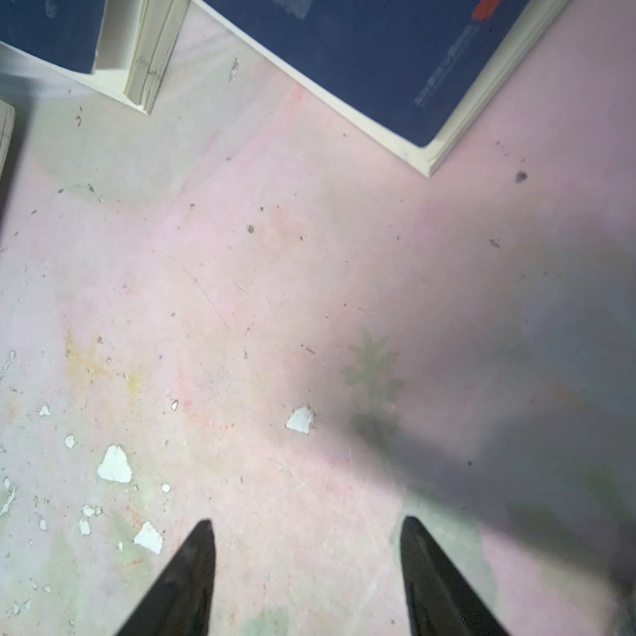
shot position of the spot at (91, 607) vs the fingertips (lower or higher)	lower
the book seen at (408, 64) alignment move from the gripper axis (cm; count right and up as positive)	+3.5, +10.5
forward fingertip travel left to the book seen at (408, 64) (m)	0.070
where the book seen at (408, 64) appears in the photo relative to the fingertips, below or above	above
